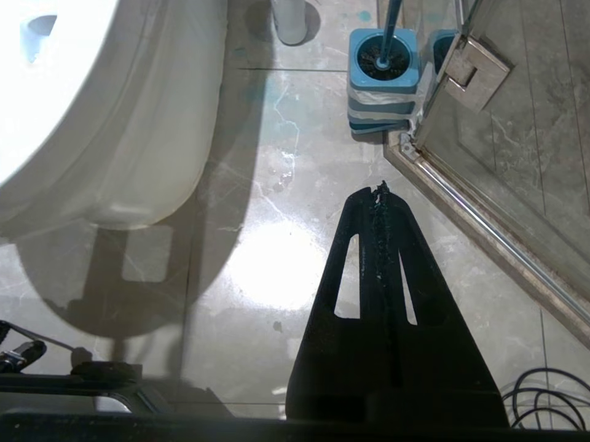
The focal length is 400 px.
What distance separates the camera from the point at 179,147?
2.200ft

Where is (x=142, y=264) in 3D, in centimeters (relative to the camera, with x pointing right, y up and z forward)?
(-25.1, -7.2, 69.5)

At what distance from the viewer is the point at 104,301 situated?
686 millimetres

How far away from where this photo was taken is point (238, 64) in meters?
0.78

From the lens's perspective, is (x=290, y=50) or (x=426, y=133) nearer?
(x=426, y=133)

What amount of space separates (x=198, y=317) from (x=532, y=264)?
0.54m

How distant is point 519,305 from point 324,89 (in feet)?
1.68

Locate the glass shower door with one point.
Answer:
(586, 123)

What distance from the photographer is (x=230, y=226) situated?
0.69 m

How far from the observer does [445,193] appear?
606 mm

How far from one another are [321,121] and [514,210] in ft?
1.20

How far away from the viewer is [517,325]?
1.973 ft

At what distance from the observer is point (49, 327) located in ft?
2.25

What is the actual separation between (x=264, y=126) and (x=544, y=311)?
22.52 inches

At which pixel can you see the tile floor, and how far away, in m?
(248, 271), 0.673 m

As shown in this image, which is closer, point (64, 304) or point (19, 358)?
point (19, 358)

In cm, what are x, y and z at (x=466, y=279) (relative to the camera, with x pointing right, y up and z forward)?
(28.2, -9.5, 63.0)

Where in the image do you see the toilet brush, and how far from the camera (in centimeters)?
[385, 58], 55.5 centimeters

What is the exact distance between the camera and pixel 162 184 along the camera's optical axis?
63.9 cm
